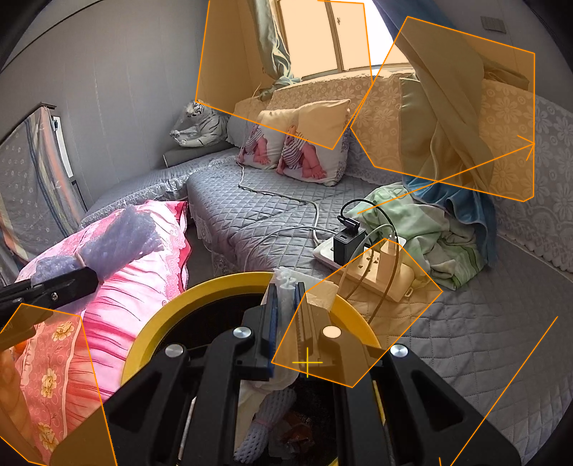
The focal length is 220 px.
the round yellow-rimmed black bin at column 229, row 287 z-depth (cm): 26
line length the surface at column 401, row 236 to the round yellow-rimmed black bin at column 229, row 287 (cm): 32
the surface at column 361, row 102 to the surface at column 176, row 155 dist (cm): 178
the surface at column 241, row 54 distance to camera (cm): 194
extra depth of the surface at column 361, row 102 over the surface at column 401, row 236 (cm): 42
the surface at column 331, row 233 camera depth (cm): 52
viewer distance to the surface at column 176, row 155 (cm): 187
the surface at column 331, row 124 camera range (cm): 80
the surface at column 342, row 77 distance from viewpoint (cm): 87
